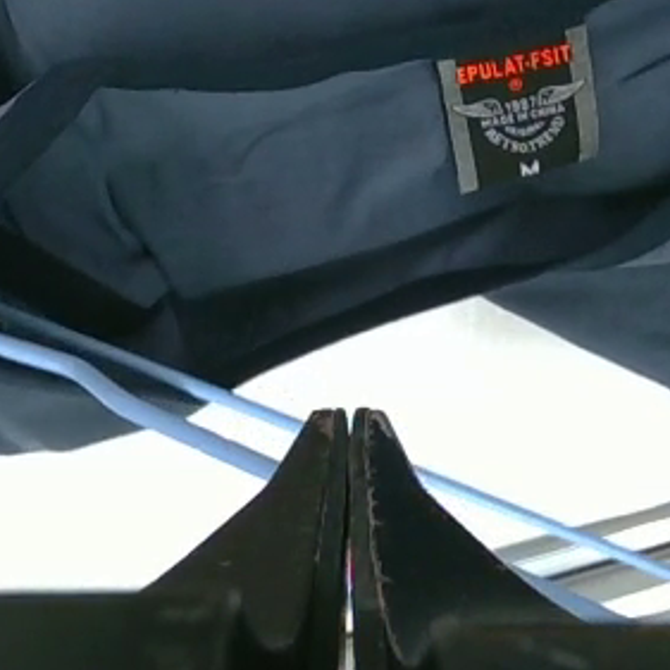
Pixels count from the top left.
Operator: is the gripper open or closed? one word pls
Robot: Closed
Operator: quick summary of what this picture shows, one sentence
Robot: A black gripper is in front of a dark blue-grey garment with a sewn-in brand tag, with light blue rod- or wire-like pieces crossing the view over a bright white background.
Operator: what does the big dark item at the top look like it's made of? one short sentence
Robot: It looks like it's made of fabric.
Operator: need width of the label near x=518, y=122
In mm, please.
Robot: Just about 40 mm.
